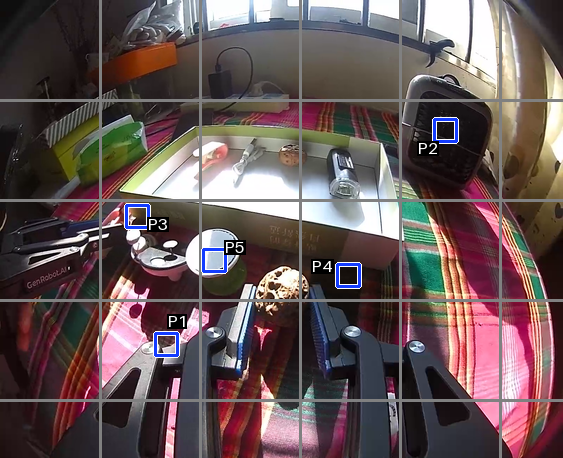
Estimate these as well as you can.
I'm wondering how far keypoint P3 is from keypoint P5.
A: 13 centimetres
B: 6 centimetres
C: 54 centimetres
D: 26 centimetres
A
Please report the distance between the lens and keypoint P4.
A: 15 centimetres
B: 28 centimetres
A
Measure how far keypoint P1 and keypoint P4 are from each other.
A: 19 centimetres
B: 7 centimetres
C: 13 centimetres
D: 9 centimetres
C
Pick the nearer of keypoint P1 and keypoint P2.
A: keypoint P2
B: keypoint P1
B
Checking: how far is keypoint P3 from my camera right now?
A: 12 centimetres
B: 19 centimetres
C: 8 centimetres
B
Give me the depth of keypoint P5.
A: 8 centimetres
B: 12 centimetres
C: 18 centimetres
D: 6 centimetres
B
